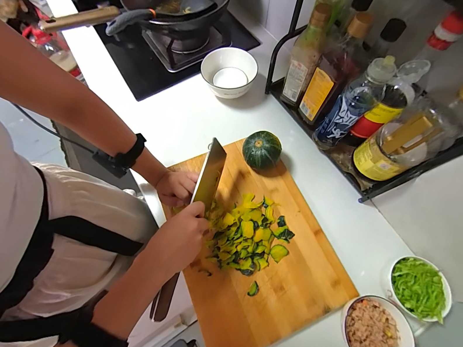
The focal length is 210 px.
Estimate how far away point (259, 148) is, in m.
0.46
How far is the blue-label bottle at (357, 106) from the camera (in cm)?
43.3
